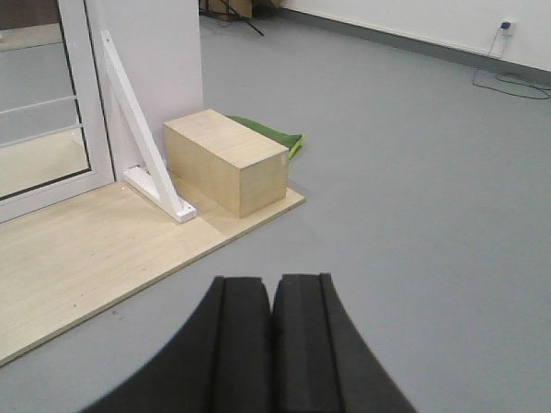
> I'd like to know which is nearer the camera: the surface at column 158, row 194 or the surface at column 311, row 108.
A. the surface at column 158, row 194
B. the surface at column 311, row 108
A. the surface at column 158, row 194
> I'd like to know which is nearer the camera: the surface at column 65, row 371 or the surface at column 472, row 100.
A. the surface at column 472, row 100
B. the surface at column 65, row 371
B. the surface at column 65, row 371
> From the camera, how far is the surface at column 158, row 286?
A. 2.10 metres
B. 3.28 metres
C. 1.34 metres
C. 1.34 metres
> Distance of the surface at column 470, row 339 from the lens?
A. 1.23 metres
B. 2.21 metres
C. 0.69 metres
A. 1.23 metres
> Give the depth of the surface at column 64, row 314 relative to the camera.
A. 1.21 metres
B. 2.32 metres
A. 1.21 metres
